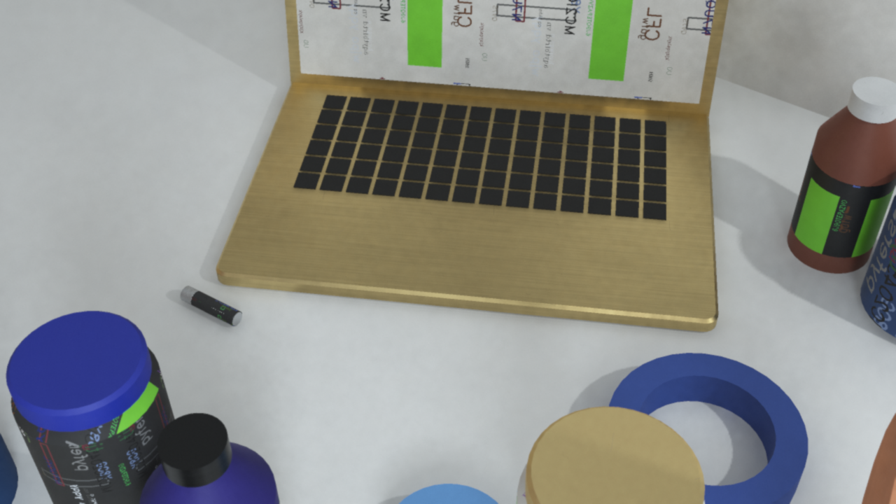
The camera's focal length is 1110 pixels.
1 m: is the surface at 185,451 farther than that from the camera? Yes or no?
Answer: No
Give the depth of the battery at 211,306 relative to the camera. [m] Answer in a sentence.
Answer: The battery at 211,306 sits 0.709 m from the camera.
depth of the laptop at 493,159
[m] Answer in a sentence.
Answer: The camera is separated from the laptop at 493,159 by 0.808 m.
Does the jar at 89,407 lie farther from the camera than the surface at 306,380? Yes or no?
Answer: No
